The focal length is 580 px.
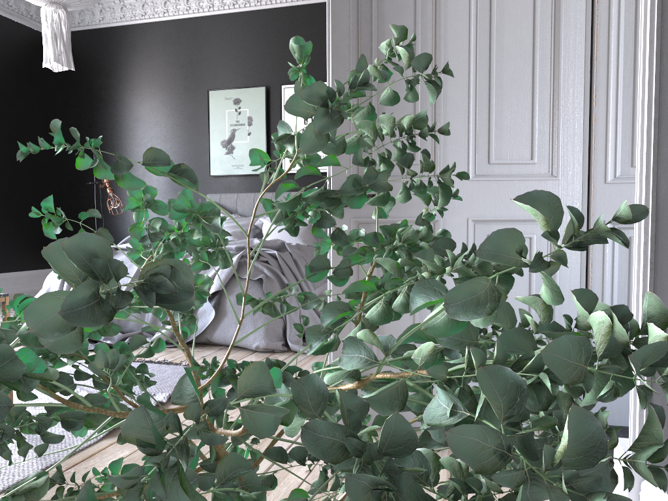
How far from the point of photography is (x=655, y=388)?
126cm

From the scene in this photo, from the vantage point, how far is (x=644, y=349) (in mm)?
265

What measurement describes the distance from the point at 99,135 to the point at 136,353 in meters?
4.75

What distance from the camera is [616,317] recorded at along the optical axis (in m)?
0.37

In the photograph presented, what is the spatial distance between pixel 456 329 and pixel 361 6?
2.30 meters

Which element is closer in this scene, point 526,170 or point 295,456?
point 295,456

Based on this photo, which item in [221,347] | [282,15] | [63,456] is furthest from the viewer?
[282,15]

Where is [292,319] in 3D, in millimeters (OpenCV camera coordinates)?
(-300, 419, 4187)

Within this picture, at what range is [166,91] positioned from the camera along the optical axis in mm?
7457

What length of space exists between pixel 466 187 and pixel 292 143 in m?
1.91

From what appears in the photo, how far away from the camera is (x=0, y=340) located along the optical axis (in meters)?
0.41

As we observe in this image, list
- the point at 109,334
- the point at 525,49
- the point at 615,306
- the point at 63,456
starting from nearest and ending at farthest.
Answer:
the point at 615,306, the point at 109,334, the point at 63,456, the point at 525,49

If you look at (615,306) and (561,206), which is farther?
(615,306)

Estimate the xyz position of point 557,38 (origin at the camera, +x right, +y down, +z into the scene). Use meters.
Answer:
(0.92, -0.93, 2.39)

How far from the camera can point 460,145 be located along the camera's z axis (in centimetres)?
241

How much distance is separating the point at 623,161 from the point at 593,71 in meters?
0.40

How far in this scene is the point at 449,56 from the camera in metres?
2.39

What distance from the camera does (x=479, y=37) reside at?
2405 mm

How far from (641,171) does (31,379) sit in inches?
50.9

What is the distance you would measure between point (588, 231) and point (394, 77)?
2.23 m

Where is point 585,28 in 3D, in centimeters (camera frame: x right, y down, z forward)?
(105, -97, 241)

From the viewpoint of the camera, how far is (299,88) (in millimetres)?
707

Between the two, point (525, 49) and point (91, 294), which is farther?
point (525, 49)
